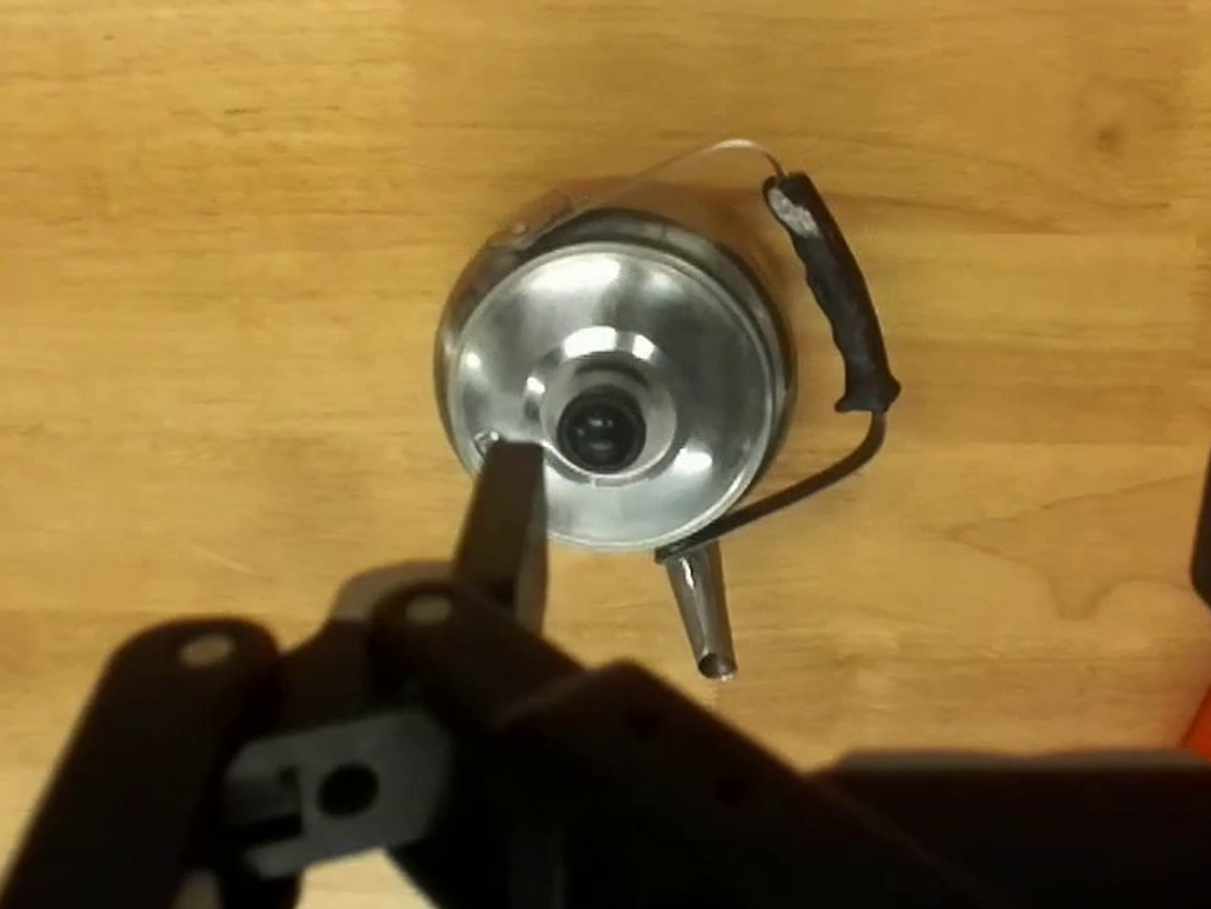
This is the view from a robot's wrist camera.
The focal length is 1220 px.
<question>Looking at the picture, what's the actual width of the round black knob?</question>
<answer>Around 0.024 metres across.</answer>
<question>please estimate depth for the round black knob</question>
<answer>Roughly 0.337 metres.</answer>
